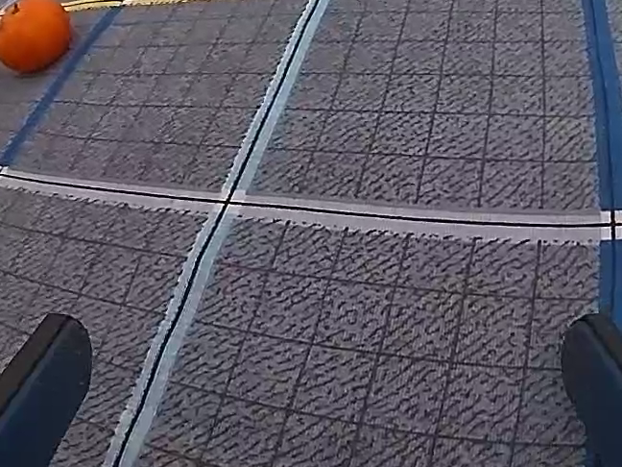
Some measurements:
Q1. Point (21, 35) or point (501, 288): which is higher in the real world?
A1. point (21, 35)

